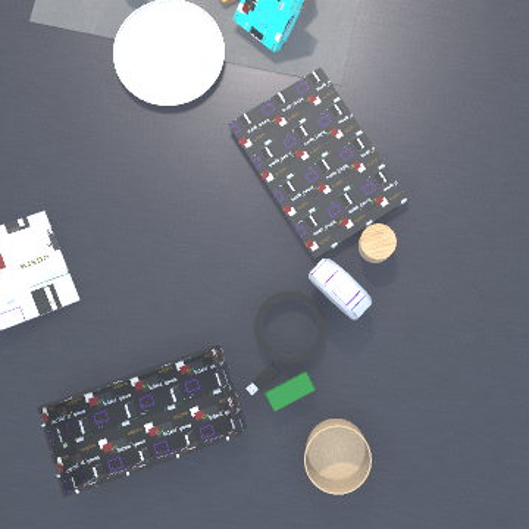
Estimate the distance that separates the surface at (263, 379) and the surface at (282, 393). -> 4 cm
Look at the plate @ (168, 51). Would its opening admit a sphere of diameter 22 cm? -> nope
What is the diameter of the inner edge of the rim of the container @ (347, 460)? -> 8 cm
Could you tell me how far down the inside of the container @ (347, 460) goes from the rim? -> 6 cm
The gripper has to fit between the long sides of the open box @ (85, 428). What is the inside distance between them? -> 11 cm
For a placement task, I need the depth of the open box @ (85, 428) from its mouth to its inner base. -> 7 cm
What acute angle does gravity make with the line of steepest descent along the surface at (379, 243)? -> 90°
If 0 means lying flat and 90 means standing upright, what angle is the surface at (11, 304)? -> 14°
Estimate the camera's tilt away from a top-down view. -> 8°
